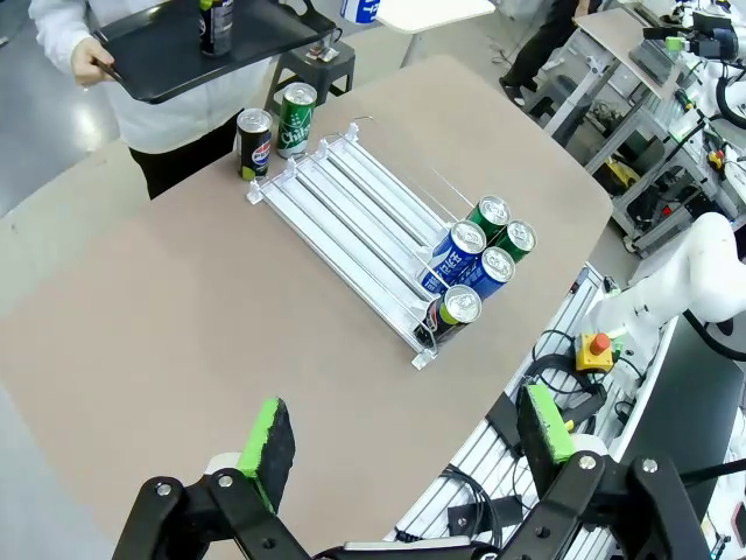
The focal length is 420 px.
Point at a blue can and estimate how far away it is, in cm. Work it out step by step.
Position in the image: (493, 268)
Edge pixels: (476, 260), (500, 286)
Apparent span = √((500 − 476)² + (286 − 260)²) = 35 px
Actual span ≈ 4.8 cm
Depth = focal length × actual span ÷ apparent span = 420 × 4.8 ÷ 35 = 57.6 cm
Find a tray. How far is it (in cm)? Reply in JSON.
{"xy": [161, 63], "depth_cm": 46.1}
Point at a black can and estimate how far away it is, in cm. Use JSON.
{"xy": [213, 29], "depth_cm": 45.2}
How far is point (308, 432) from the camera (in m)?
0.53
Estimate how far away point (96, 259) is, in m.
0.53
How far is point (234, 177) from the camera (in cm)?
64.9
